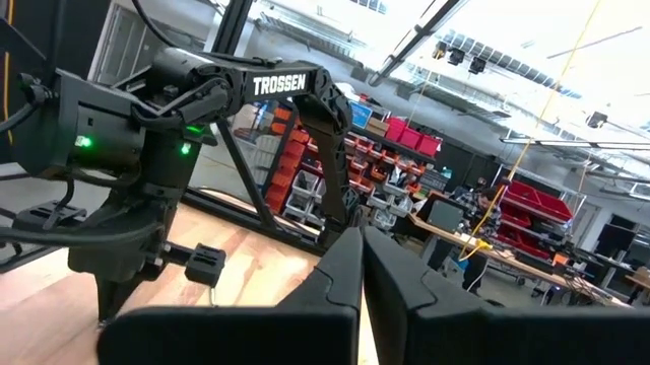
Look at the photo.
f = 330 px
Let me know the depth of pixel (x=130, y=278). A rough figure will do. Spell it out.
Eleven inches.

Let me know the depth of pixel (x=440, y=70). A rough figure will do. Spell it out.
One hundred seventy-four inches.

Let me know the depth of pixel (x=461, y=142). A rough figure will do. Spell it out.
One hundred eighty-seven inches.

